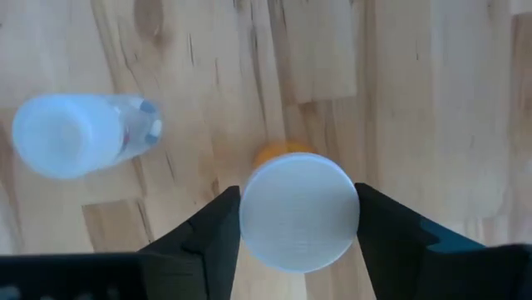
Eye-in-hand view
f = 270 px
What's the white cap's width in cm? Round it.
approx. 4 cm
